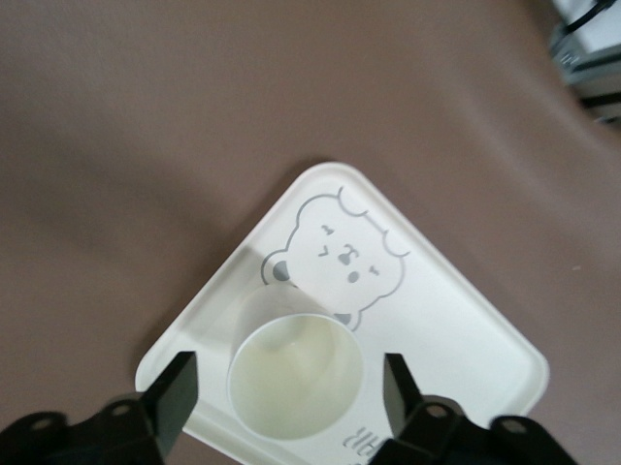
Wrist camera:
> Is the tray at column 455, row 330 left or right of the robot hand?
Right.
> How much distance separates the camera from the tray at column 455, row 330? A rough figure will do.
319 mm.
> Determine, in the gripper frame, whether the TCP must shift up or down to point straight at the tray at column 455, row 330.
Down.
